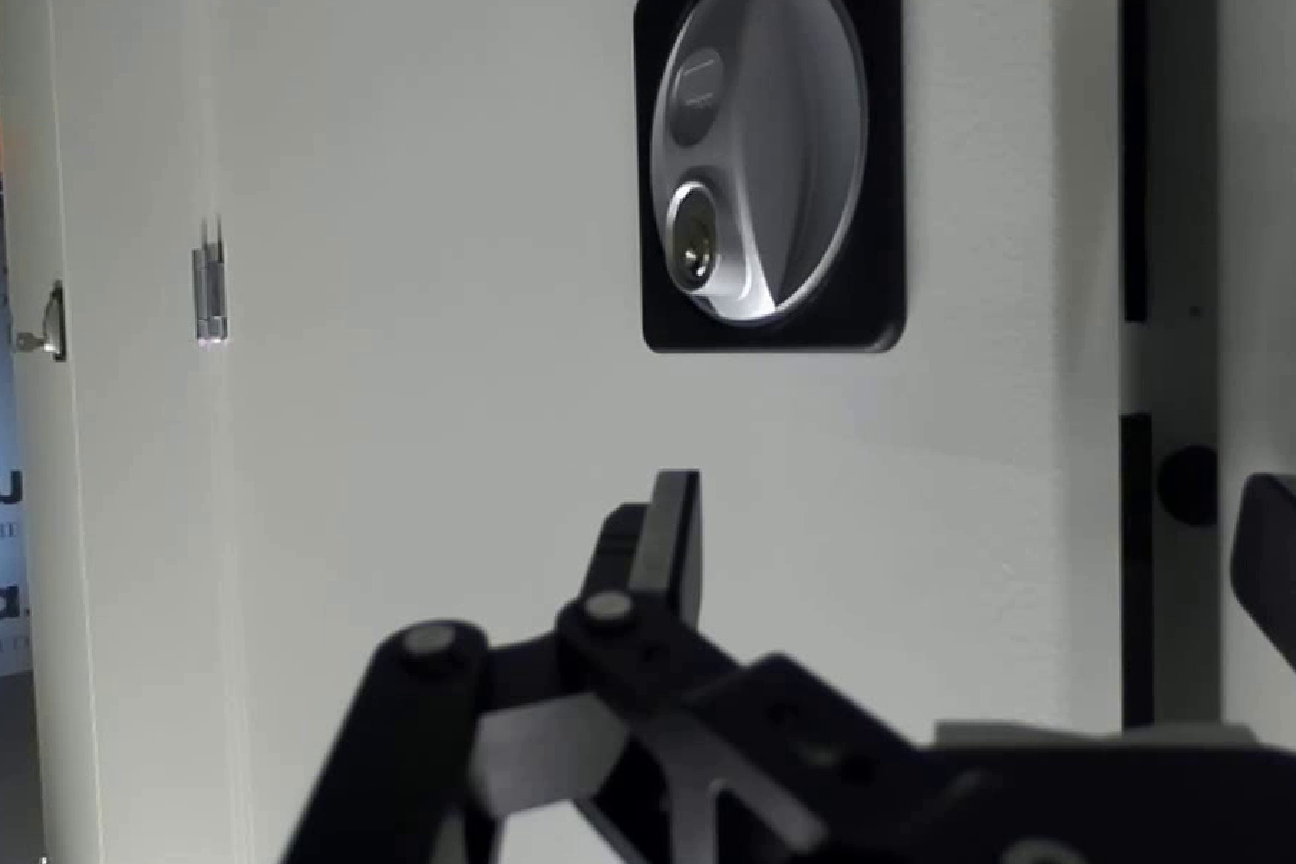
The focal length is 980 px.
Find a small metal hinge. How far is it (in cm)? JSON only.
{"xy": [208, 284], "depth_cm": 65.7}
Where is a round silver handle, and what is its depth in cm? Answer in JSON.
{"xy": [800, 114], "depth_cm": 20.0}
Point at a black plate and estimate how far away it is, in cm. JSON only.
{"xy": [880, 128], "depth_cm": 19.1}
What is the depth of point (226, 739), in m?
0.715
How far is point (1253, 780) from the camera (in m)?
0.084
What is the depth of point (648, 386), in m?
0.276
